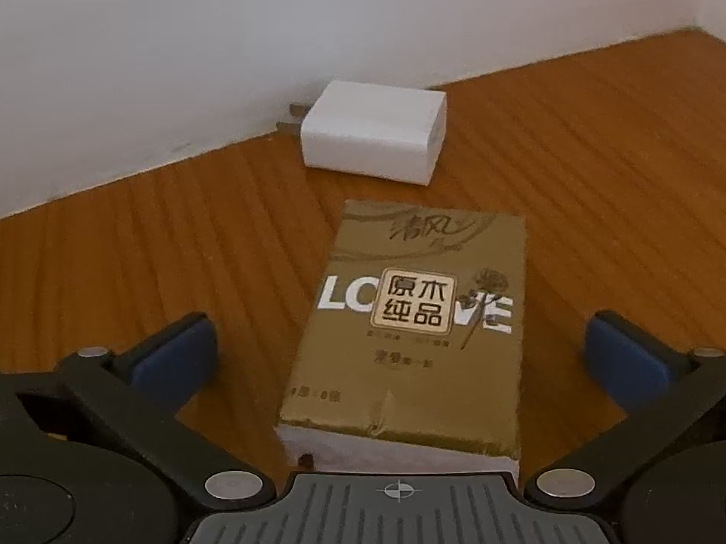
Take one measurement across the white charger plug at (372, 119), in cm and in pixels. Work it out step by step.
True size ≈ 3.1 cm
Opposite edges: (366, 176), (377, 84)
Size in pixels = √((377 - 366)² + (176 - 84)²) = 93 px
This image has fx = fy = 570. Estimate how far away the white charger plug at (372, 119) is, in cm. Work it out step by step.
Depth = focal length · true size / size in pixels = 570 · 3.1 / 93 = 19.0 cm
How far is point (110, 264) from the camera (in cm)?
15.4
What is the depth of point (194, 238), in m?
0.162
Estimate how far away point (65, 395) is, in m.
0.070
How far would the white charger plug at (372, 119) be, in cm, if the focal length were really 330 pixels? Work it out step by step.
Depth = focal length · true size / size in pixels = 330 · 3.1 / 93 = 11.0 cm
